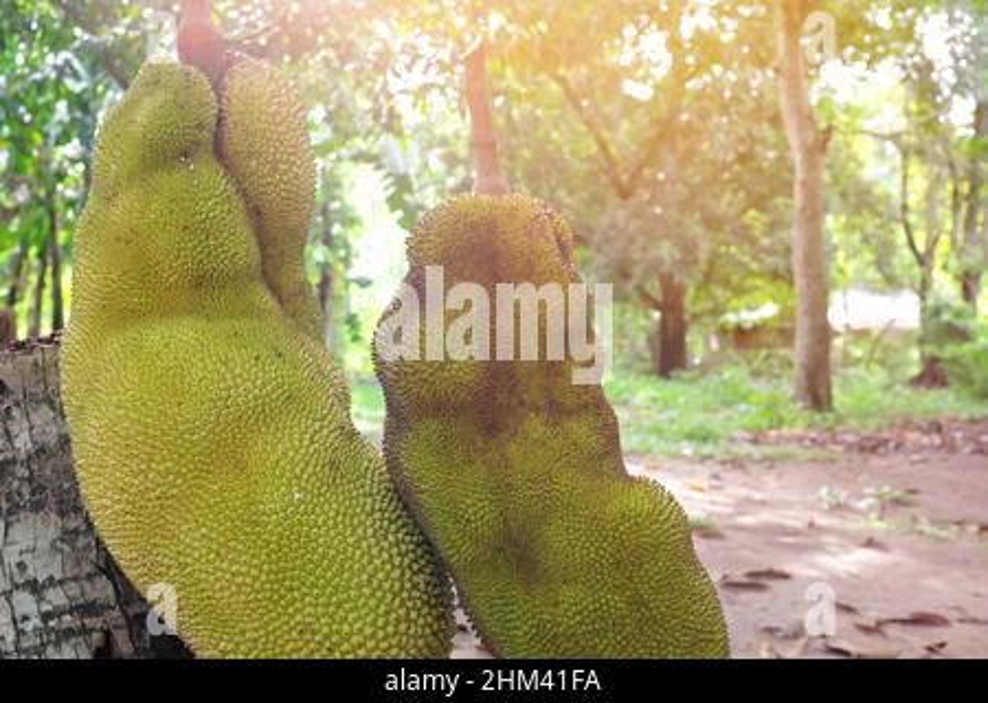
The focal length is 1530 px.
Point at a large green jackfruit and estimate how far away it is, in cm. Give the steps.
Location: (231, 389)
Edges: (143, 69), (306, 653)
Apparent size = √((306 - 143)² + (653 - 69)²) = 606 px
Physical size ≈ 44.6 cm
Depth = focal length · physical size / apparent size = 1530 · 44.6 / 606 = 112.6 cm
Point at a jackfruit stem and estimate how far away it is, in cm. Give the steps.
Location: (481, 126)
Edges: (477, 42), (490, 194)
Apparent size = √((490 - 477)² + (194 - 42)²) = 153 px
Physical size ≈ 11.7 cm
Depth = focal length · physical size / apparent size = 1530 · 11.7 / 153 = 117.0 cm
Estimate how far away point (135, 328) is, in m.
1.166
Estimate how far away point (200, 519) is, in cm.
107.2
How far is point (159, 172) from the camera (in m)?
1.221
